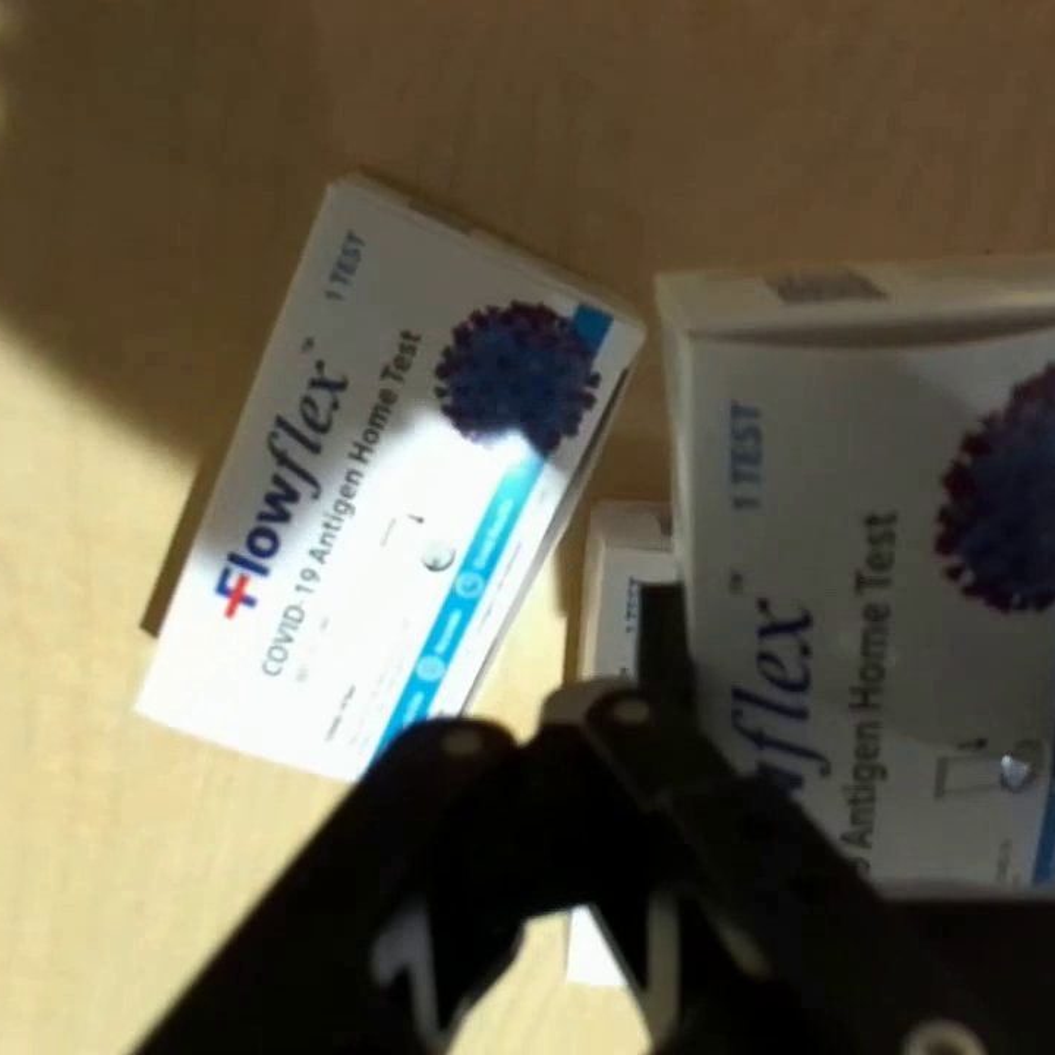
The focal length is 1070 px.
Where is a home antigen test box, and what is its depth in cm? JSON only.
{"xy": [443, 371], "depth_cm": 21.0}
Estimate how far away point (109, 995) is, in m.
0.29
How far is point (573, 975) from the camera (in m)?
0.30
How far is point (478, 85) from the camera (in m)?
0.22
